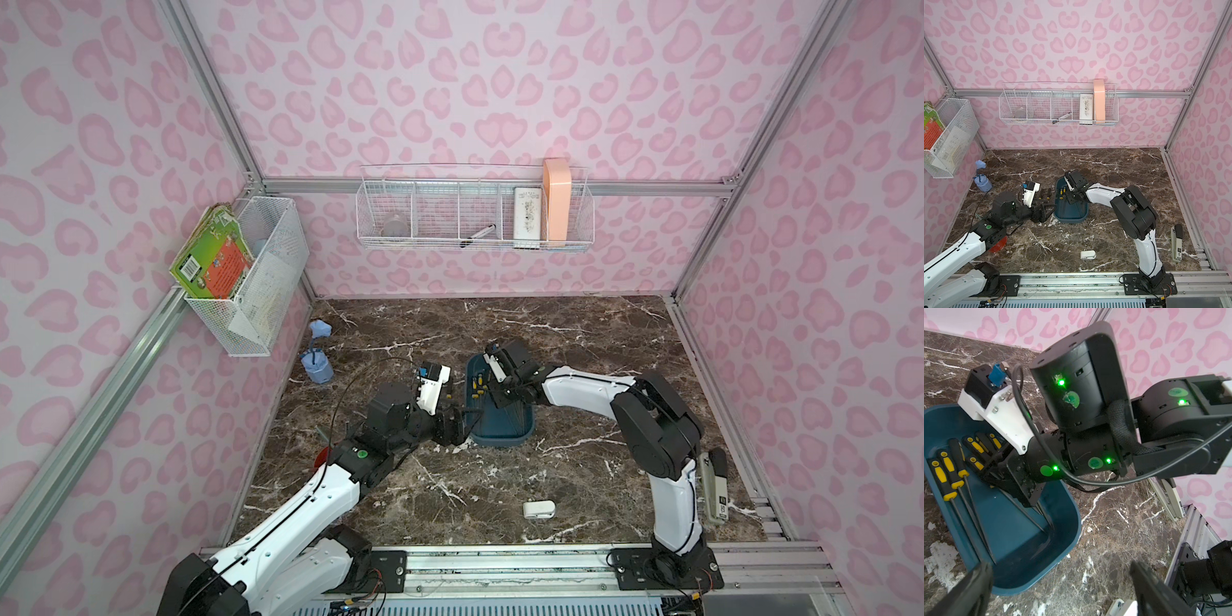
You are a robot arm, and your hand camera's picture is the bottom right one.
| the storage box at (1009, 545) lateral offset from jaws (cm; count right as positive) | -7.5 |
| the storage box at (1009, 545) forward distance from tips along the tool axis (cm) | 12.7 |
